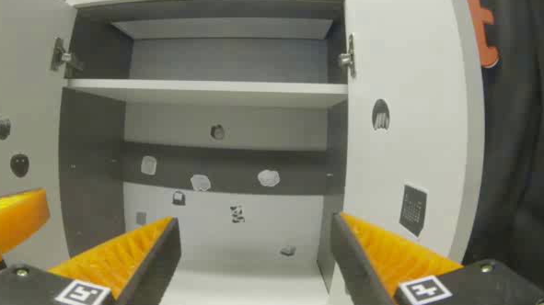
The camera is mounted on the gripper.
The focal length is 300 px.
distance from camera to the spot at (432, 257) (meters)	0.104
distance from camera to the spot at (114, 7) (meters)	0.392
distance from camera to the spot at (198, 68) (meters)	0.670
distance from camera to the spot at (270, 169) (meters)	0.703
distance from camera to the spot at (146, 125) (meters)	0.695
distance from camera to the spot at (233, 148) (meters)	0.700
